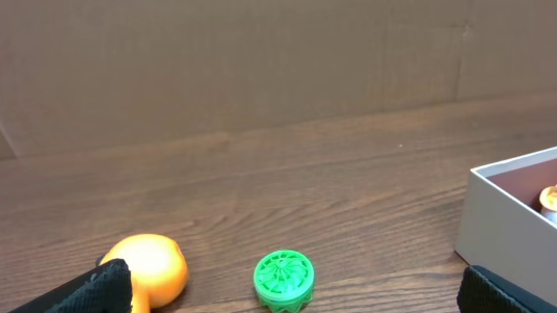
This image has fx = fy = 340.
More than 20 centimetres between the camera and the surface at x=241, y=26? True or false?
True
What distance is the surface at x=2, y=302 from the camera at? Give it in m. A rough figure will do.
The depth is 0.33 metres.
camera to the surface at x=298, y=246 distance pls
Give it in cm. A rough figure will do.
Roughly 34 centimetres from the viewpoint.
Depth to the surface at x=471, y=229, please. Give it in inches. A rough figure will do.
11 inches or so.
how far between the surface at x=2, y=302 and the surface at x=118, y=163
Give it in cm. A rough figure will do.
That's roughly 25 centimetres.
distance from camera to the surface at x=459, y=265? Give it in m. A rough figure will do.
About 0.29 metres from the camera.
